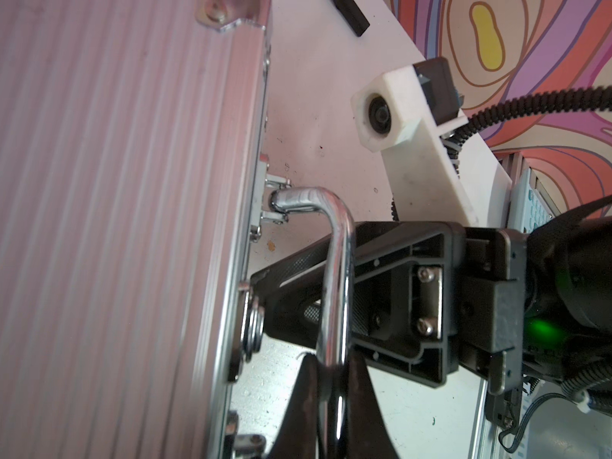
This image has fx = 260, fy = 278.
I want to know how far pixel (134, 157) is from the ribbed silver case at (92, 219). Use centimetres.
1.7 cm
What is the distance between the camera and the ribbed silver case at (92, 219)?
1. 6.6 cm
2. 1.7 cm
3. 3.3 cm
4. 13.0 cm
1
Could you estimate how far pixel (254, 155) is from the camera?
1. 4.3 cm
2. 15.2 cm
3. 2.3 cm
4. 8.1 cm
4
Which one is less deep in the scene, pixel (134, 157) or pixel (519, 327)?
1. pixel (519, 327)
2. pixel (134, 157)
2
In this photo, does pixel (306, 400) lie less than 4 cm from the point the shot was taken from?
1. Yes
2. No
2
